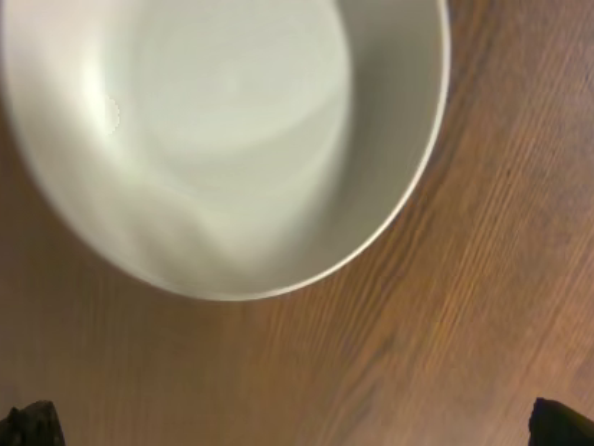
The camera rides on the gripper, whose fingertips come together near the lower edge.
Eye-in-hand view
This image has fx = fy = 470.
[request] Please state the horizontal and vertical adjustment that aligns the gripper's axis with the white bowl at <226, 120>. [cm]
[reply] Left by 3.2 centimetres and up by 3.4 centimetres.
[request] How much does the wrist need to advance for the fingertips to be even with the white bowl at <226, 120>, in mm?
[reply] About 185 millimetres.
